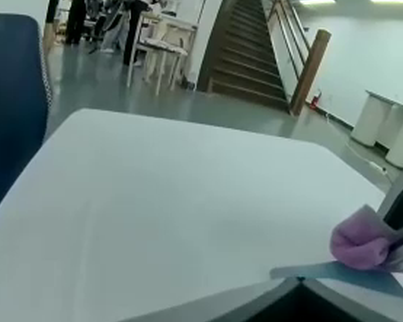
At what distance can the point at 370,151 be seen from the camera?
220.8 centimetres

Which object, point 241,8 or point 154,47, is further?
point 241,8

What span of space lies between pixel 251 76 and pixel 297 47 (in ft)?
2.960

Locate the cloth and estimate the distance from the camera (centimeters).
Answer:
(364,238), 16.4 centimeters

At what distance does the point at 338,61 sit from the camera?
3.242 metres

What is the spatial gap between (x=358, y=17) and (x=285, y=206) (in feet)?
14.405

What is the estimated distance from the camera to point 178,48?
199.3 cm

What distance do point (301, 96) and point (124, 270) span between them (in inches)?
119.59

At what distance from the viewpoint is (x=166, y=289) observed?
0.546 ft

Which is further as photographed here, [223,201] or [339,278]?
[223,201]

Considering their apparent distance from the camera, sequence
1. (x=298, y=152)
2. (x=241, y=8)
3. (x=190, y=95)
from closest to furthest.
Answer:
(x=298, y=152), (x=190, y=95), (x=241, y=8)

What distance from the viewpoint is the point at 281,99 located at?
2947 millimetres

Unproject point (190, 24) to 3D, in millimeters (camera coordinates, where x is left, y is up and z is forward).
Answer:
(233, 1573, 2477)

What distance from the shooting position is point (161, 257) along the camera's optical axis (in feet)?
0.635

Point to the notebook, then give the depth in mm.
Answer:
(342, 274), 174 mm

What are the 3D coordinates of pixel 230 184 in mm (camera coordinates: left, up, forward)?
(-39, -33, 312)

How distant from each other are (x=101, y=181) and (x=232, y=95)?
2.651 m

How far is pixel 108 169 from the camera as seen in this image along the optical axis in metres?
0.295

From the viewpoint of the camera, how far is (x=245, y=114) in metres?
2.199
